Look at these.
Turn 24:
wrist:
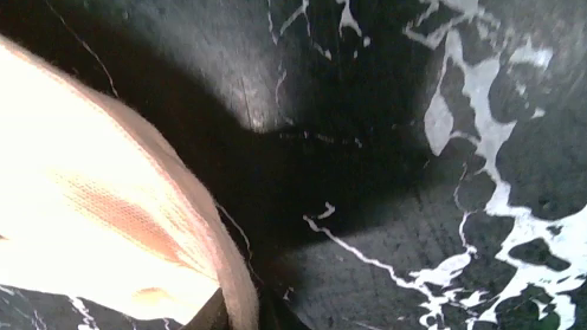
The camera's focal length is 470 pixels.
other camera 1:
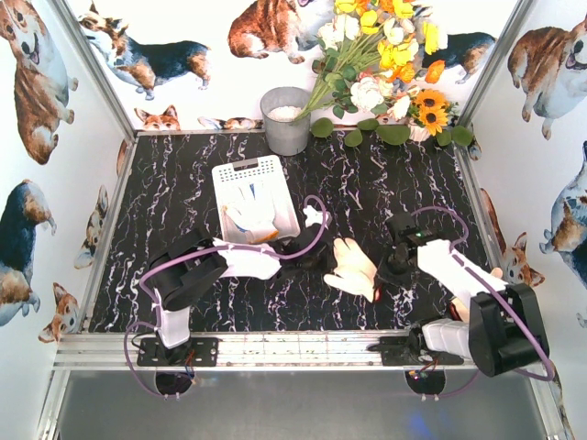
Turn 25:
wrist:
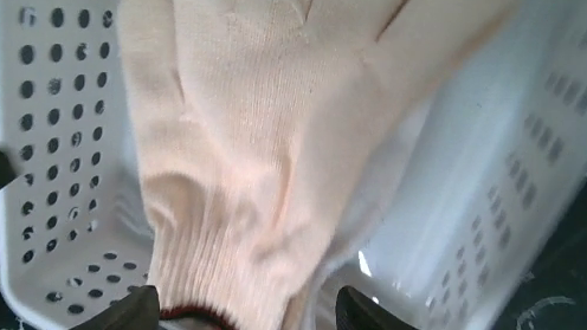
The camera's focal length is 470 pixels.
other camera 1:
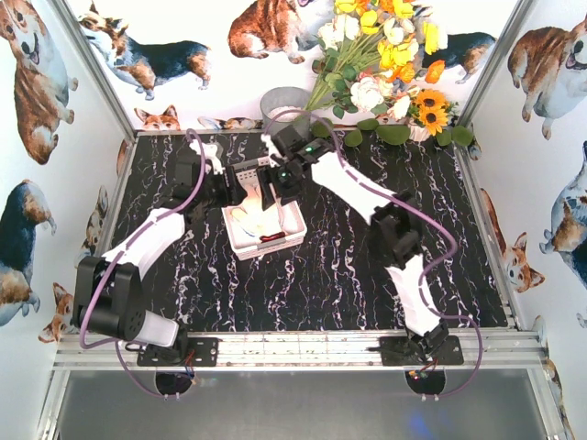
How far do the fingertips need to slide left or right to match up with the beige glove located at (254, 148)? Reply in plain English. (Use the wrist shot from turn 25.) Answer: 0.2 cm right to line up with the beige glove located at (254, 148).
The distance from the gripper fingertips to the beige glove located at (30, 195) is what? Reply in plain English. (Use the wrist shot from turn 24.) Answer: 7.5 cm from the fingertips.
